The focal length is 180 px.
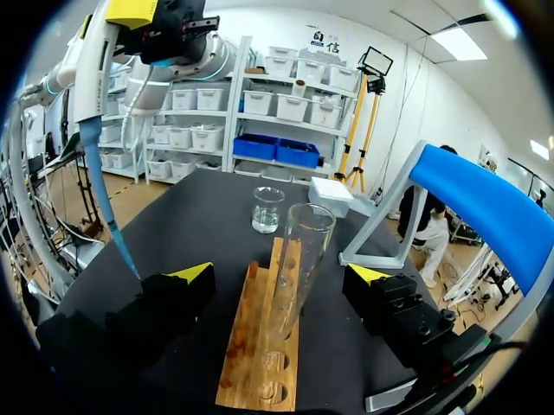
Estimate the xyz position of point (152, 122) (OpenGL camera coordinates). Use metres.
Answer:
(-1.881, 1.171, -2.012)

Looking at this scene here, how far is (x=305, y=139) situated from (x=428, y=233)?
175.4 centimetres

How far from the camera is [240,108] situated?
64.42 inches

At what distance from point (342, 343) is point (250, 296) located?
14.8cm

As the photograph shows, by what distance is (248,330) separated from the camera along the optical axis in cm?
17.8

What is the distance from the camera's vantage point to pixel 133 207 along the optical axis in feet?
4.941

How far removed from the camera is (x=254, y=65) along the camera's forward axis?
1.732m

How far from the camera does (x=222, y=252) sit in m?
0.316

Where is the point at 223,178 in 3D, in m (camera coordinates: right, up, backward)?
(-0.201, 0.083, -0.622)

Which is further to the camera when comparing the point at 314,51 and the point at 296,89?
the point at 314,51

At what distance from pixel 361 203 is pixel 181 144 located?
73.35 inches

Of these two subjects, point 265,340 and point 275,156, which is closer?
point 265,340

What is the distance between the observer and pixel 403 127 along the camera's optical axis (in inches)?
77.76

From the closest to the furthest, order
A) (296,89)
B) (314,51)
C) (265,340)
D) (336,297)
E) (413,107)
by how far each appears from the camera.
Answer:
(265,340)
(336,297)
(296,89)
(314,51)
(413,107)

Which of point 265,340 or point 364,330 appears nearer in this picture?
point 265,340

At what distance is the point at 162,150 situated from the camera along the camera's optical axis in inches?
82.58

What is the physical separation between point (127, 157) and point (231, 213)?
2.848 m

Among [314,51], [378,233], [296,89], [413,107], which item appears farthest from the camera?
[413,107]

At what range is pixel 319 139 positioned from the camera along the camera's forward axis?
219.1 centimetres

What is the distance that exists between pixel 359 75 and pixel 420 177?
170.0 cm

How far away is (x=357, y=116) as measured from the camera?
1423mm

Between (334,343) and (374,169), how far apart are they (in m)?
2.502

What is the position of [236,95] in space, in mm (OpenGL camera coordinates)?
(-423, 1026, -1512)
